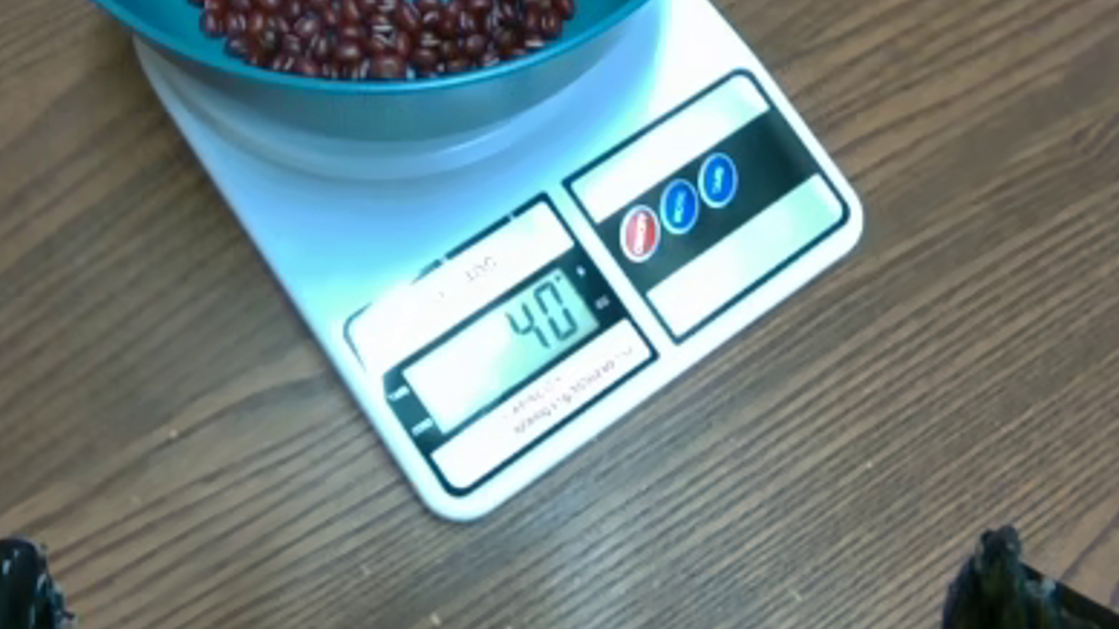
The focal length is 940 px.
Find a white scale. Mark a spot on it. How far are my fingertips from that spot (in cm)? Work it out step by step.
Where the fingertips would meet: at (504, 597), depth: about 9.5 cm
White scale: at (520, 264), depth: about 25.7 cm
Forward = object depth - fingertip depth = 25.7 - 9.5 = 16.2 cm
Right of the fingertips: about 0.3 cm
Down from the fingertips: about -3.4 cm
Distance = sqrt(forward^2 + right^2 + down^2) = sqrt(16.2^2 + 0.3^2 + (-3.4)^2) = 16.6 cm
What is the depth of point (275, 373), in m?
0.26
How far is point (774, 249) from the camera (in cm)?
26.7
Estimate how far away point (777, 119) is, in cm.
27.5
